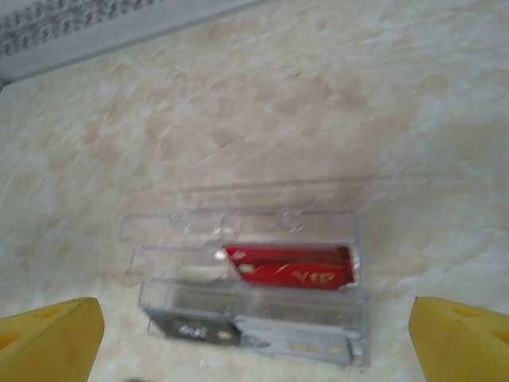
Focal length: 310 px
the red card at pixel (274, 266) left-right offset from the gripper axis (centimetres; positive means right) ... +1.5
forward distance from fingertips along the gripper's pointing direction to the red card at pixel (274, 266) (centimetres) ... 11.7
